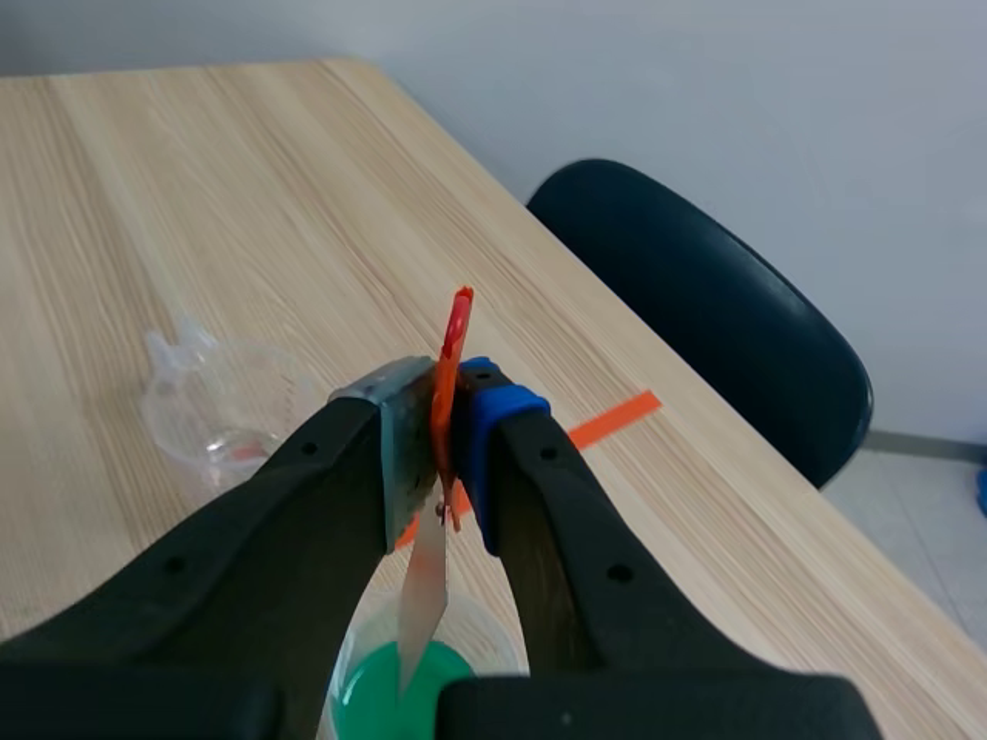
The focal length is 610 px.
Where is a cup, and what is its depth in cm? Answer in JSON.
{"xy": [221, 404], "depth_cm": 41.0}
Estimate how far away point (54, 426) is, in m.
0.406
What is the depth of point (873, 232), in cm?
108.8
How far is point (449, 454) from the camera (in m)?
0.123
